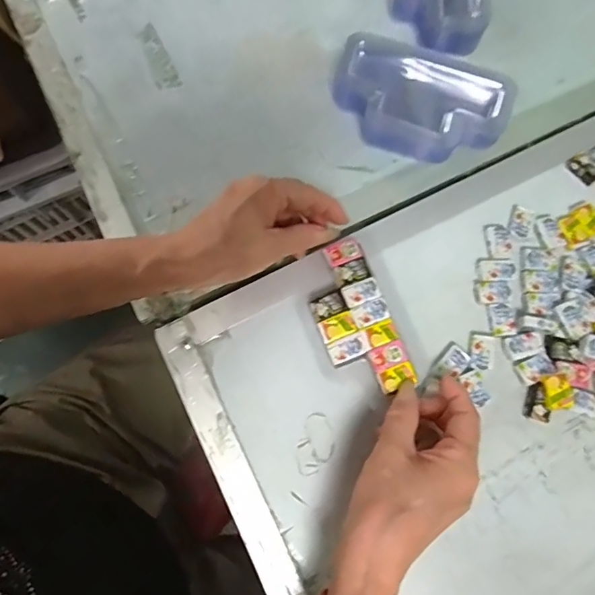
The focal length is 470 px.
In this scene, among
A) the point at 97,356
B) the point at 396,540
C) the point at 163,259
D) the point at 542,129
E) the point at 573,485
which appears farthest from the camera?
the point at 97,356

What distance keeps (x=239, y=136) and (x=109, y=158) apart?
0.363 feet

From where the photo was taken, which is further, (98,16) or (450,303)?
(98,16)

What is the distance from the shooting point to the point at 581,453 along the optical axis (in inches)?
13.62

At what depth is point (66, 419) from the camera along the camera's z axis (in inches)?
16.85

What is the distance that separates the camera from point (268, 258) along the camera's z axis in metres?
0.319

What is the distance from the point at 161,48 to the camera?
426 millimetres

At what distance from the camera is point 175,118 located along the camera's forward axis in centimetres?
40.9

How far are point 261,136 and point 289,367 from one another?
0.201m

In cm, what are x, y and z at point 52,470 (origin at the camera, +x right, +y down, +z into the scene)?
(-20.7, 14.7, 39.9)

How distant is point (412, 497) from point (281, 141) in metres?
0.296

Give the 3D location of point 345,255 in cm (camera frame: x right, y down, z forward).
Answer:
(3.6, -3.1, 35.2)

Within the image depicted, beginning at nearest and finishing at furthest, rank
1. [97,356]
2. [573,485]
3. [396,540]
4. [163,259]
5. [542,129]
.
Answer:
[396,540]
[163,259]
[573,485]
[542,129]
[97,356]

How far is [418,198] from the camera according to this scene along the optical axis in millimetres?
390

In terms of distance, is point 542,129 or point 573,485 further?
point 542,129

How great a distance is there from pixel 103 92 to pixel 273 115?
15.2 cm

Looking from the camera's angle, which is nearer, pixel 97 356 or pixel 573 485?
pixel 573 485

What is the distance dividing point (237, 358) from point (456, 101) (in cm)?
26.6

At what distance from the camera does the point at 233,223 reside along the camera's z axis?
299mm

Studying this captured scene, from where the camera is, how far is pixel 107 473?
16.51 inches

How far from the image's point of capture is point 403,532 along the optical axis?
25.6 cm

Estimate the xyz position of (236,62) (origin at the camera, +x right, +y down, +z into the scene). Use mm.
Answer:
(-55, -212, 423)

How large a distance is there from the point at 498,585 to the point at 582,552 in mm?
66
